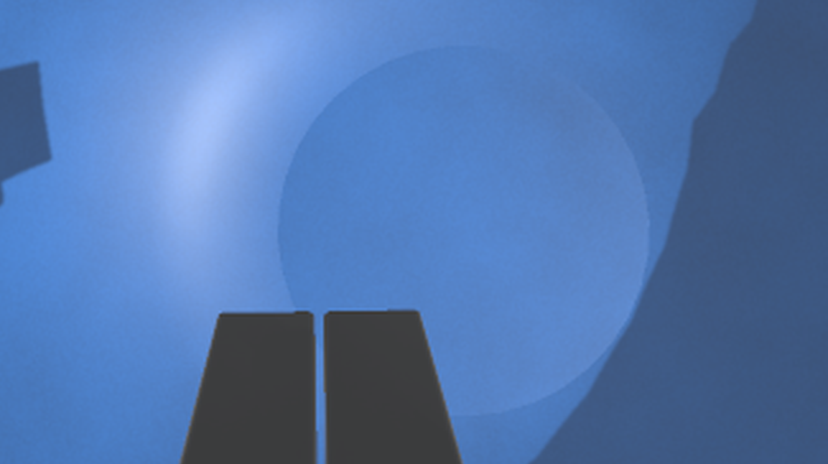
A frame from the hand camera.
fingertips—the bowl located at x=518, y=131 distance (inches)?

about 4.6 inches

